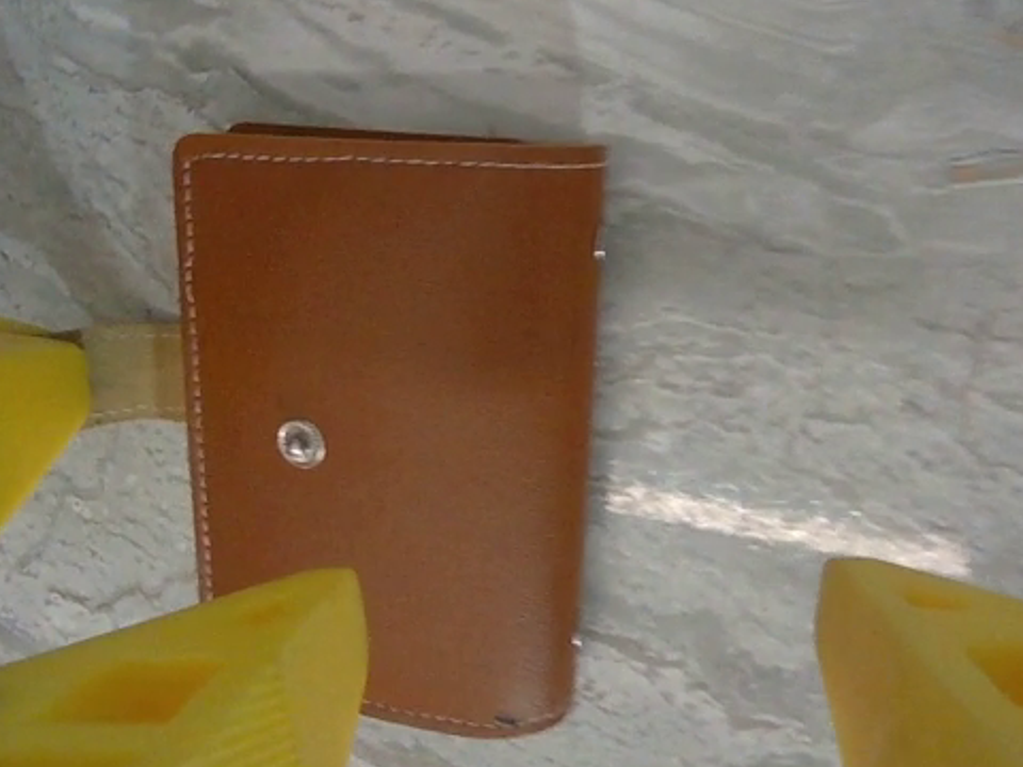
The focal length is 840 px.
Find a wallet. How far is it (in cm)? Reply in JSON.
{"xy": [393, 288], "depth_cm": 13.7}
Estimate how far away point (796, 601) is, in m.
0.156
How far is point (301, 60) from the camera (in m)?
0.155
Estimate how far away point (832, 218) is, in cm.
14.1
